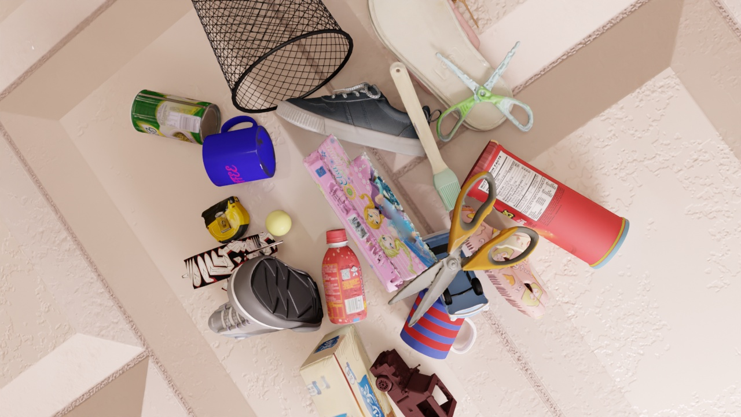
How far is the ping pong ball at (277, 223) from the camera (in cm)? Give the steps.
Edge pixels: (279, 209), (278, 236)
Real size parallel to the image plane ~ 4.2 cm
Size in the image = sqrt((279 - 278)**2 + (236 - 209)**2) = 27 px
Focal length ~ 530 px
Depth = focal length * real size / size in the image = 530 * 4.2 / 27 = 82.4 cm
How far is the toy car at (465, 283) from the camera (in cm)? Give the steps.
Edge pixels: (435, 233), (469, 317)
Real size parallel to the image plane ~ 12.7 cm
Size in the image = sqrt((469 - 435)**2 + (317 - 233)**2) = 91 px
Depth = focal length * real size / size in the image = 530 * 12.7 / 91 = 74.0 cm
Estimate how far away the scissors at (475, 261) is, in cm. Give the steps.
Edge pixels: (408, 326), (532, 230)
Real size parallel to the image plane ~ 19.9 cm
Size in the image = sqrt((532 - 408)**2 + (326 - 230)**2) = 157 px
Depth = focal length * real size / size in the image = 530 * 19.9 / 157 = 67.2 cm
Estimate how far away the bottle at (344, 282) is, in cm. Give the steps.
Edge pixels: (334, 229), (349, 324)
Real size parallel to the image plane ~ 14.4 cm
Size in the image = sqrt((349 - 334)**2 + (324 - 229)**2) = 96 px
Depth = focal length * real size / size in the image = 530 * 14.4 / 96 = 79.5 cm
